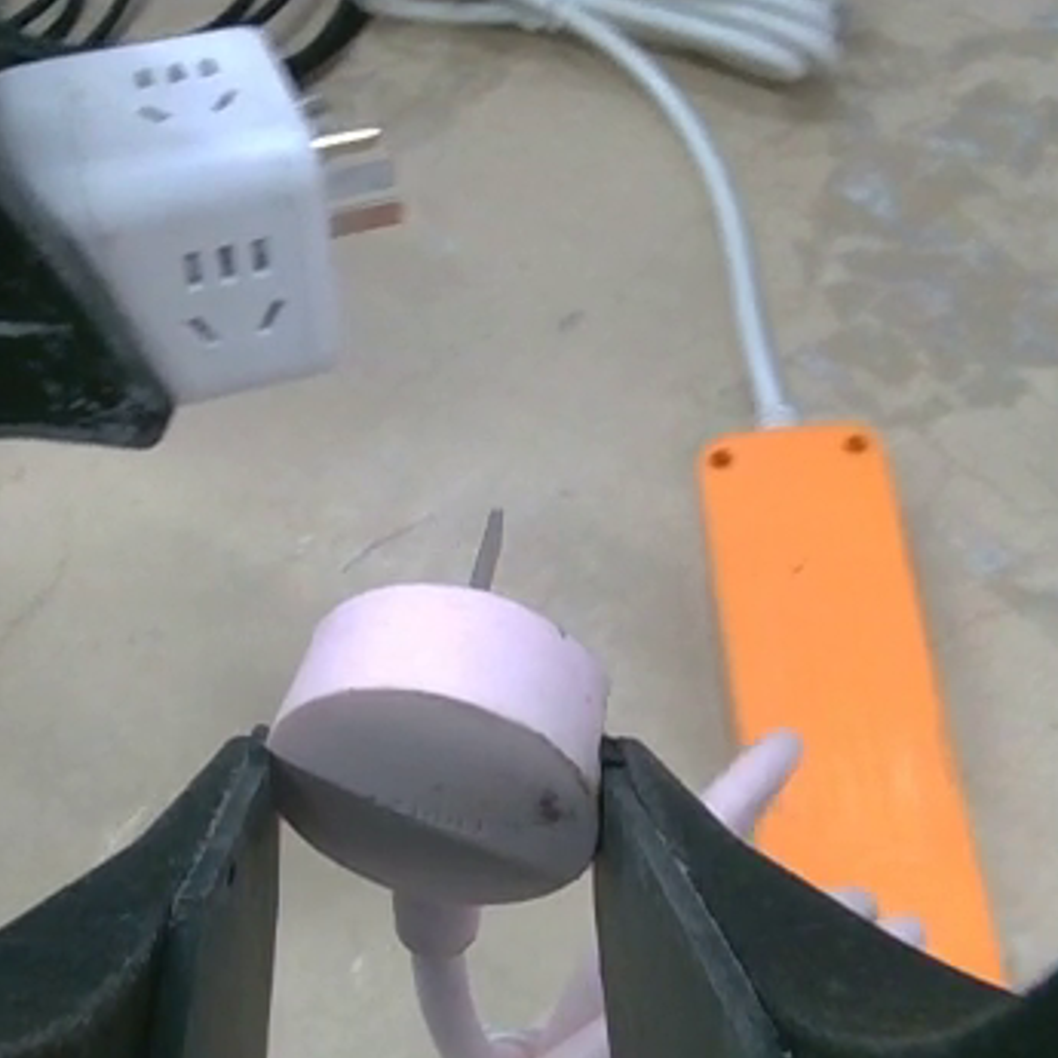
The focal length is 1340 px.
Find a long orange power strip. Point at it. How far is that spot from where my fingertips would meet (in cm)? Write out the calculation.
Where the fingertips would meet: pixel (442, 754), depth: about 14.8 cm
Long orange power strip: pixel (820, 608), depth: about 33.4 cm
Ahead = object depth - fingertip depth = 33.4 - 14.8 = 18.6 cm
Right of the fingertips: about 9.2 cm
Down from the fingertips: about -0.3 cm
Distance = sqrt(ahead^2 + right^2 + down^2) = sqrt(18.6^2 + 9.2^2 + (-0.3)^2) = 20.8 cm
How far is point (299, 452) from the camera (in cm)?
41.6
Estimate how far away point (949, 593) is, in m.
0.365
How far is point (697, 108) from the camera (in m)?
0.464
